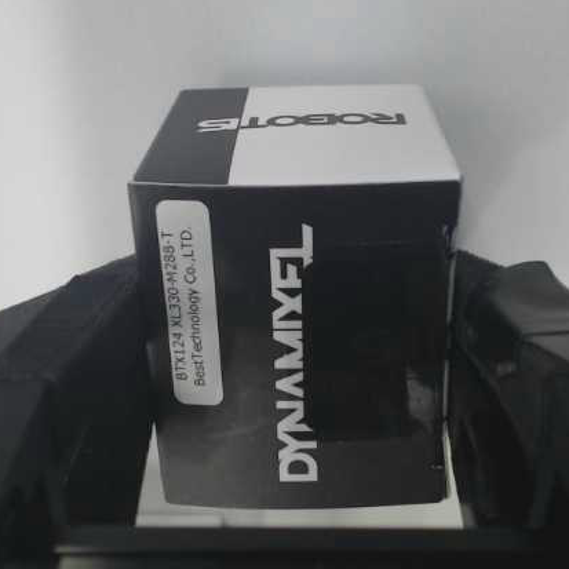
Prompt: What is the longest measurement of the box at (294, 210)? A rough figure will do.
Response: About 7 centimetres, I think.

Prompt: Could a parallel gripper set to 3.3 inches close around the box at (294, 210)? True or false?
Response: True

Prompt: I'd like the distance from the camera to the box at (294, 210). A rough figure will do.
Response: 12 centimetres from the camera.

